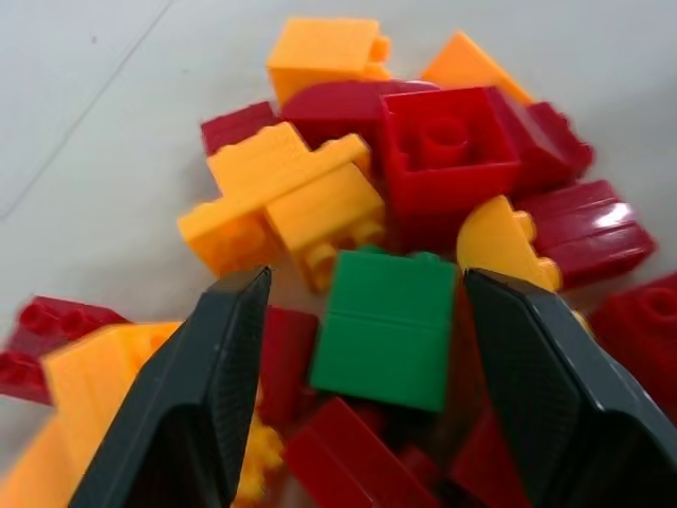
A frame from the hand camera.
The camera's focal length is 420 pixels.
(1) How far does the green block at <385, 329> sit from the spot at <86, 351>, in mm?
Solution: Straight line: 76 mm.
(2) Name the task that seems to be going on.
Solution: Picking up toy building blocks
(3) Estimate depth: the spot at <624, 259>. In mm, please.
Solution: 114 mm or so.
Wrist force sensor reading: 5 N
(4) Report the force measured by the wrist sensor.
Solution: The wrist force sensor reads 5 N.
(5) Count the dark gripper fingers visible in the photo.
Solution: There are two dark gripper fingers.
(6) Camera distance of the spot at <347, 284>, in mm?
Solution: It's 112 mm away.
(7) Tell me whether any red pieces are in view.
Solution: Yes, there are red pieces in view.
